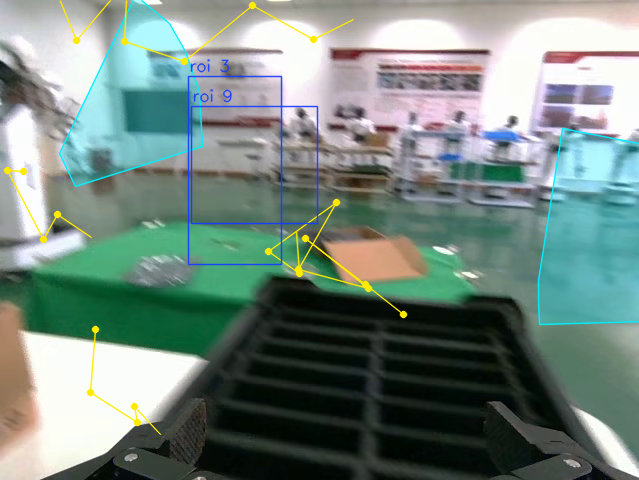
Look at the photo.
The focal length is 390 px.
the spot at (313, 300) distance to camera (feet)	1.8
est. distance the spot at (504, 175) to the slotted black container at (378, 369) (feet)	19.6
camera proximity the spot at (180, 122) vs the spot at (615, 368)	spot at (615, 368)
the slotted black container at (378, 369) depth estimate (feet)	1.4
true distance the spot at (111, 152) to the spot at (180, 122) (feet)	4.9
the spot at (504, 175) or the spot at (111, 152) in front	spot at (504, 175)
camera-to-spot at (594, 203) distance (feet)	20.9
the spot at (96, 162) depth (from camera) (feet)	23.1
